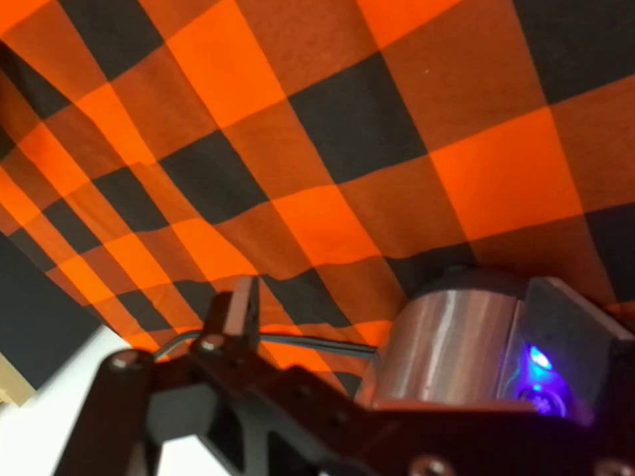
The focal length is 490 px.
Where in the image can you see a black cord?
[319, 342]

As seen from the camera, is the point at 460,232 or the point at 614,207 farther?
the point at 460,232

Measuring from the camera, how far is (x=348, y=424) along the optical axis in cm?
8.4

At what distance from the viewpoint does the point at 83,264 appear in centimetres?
34.5

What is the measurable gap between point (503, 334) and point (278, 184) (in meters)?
0.107

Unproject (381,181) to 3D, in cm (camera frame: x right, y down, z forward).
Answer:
(2.4, -2.1, 18.5)

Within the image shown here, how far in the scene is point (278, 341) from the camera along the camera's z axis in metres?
0.280

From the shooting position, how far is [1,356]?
2.204ft

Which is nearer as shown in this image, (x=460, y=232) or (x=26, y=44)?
(x=460, y=232)

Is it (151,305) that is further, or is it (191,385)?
(151,305)

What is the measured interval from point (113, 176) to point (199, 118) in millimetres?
84

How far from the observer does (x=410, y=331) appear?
0.177 m

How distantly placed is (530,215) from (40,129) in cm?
25.0

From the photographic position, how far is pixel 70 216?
1.013ft

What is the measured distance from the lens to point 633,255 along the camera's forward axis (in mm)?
161

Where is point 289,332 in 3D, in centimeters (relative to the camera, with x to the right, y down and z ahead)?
(-1.6, 5.4, 27.9)

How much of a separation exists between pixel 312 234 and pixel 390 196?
46 millimetres

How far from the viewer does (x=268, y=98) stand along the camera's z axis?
183 millimetres
